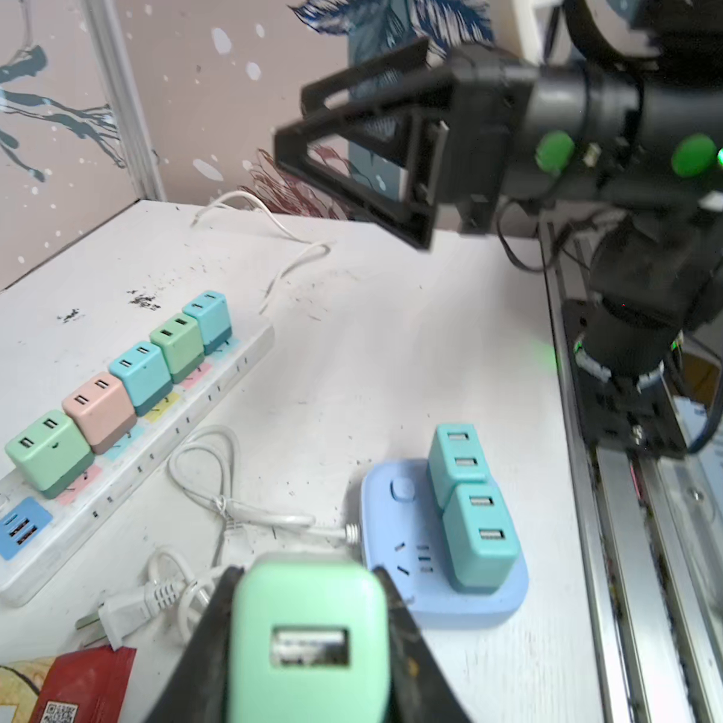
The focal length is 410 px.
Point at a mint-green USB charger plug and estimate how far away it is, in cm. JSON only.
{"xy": [308, 619], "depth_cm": 6.8}
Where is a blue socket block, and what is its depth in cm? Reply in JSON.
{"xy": [27, 518], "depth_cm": 28.8}
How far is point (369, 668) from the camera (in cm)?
6.6
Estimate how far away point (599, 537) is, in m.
0.286
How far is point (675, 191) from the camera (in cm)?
19.5
